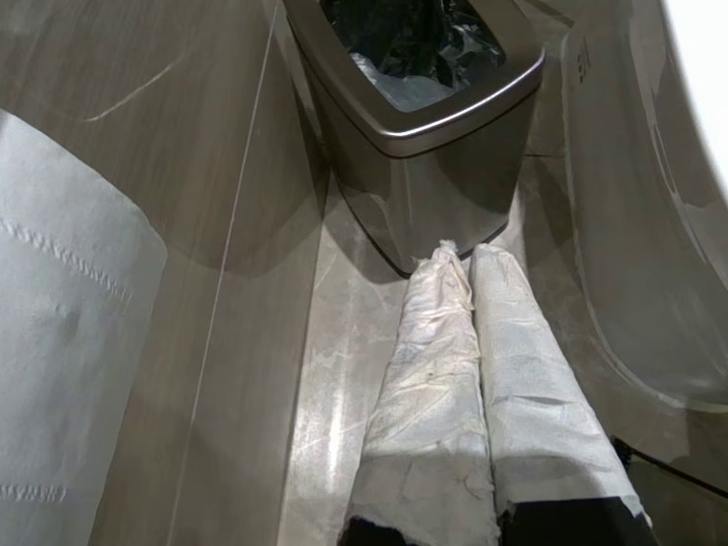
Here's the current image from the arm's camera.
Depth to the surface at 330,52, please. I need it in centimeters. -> 54.9
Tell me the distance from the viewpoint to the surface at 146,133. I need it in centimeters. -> 34.7
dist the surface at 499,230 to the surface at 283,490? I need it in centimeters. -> 39.5
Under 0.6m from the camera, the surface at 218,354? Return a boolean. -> true
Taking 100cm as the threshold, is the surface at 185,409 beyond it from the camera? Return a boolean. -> false
